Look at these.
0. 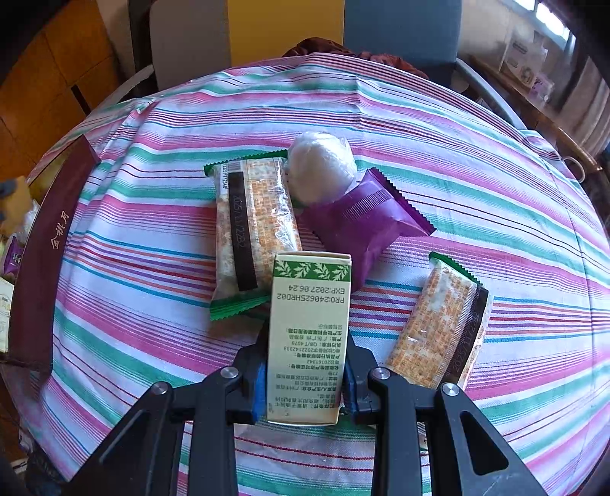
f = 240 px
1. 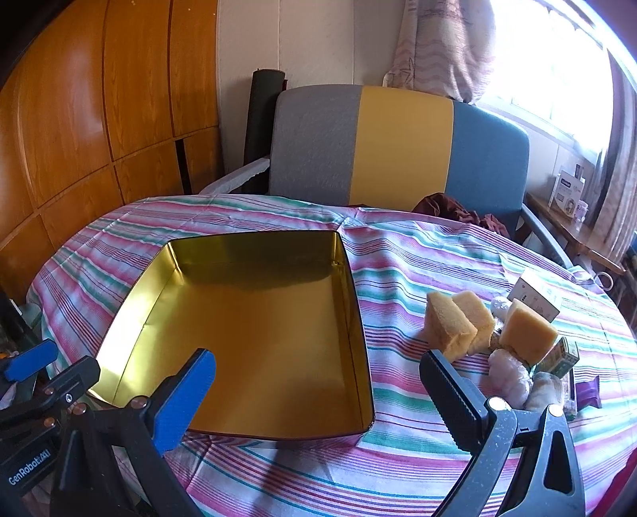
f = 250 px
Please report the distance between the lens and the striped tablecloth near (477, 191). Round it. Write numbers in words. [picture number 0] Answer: sixteen centimetres
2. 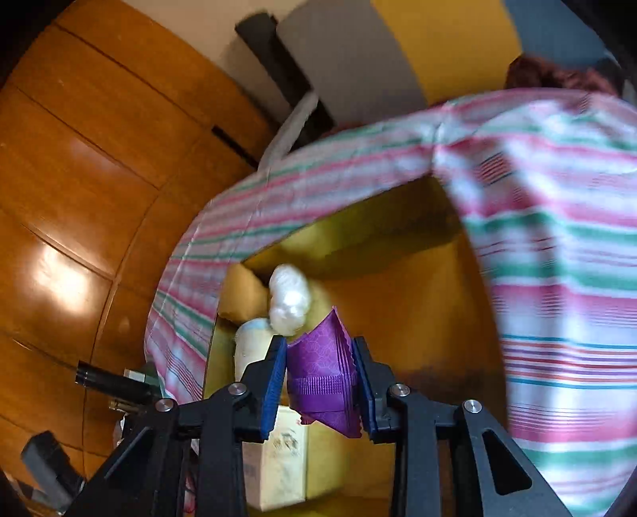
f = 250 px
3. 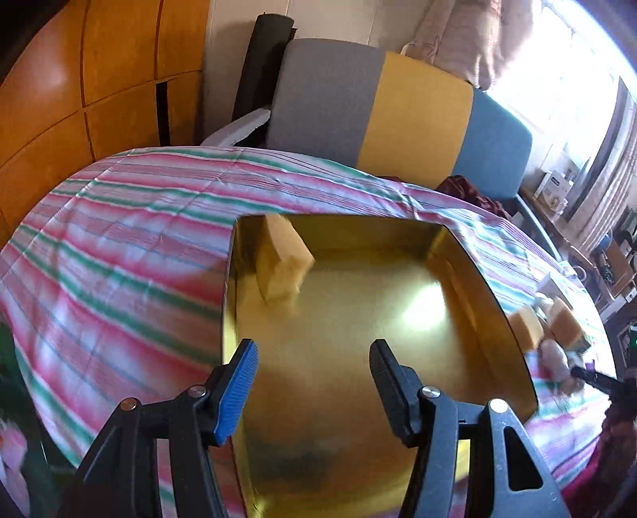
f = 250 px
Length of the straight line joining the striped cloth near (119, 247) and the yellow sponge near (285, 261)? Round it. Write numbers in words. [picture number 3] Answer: twenty-five centimetres
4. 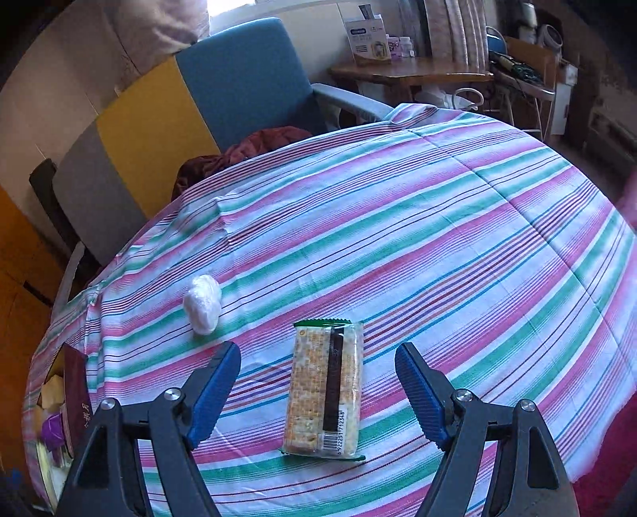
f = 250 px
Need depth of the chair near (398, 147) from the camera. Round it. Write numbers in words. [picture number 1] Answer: eighty centimetres
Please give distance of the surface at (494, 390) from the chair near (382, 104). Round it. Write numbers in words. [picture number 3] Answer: ninety-two centimetres
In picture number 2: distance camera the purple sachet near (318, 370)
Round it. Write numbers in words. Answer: ten centimetres
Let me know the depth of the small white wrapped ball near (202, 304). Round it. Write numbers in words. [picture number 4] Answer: twenty-one centimetres
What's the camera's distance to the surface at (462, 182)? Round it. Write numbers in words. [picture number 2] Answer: twenty-one centimetres
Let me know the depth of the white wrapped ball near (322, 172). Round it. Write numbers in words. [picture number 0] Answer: thirteen centimetres
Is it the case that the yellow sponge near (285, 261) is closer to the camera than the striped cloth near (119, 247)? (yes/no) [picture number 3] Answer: yes
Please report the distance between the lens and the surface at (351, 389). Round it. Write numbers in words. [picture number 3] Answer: twenty centimetres
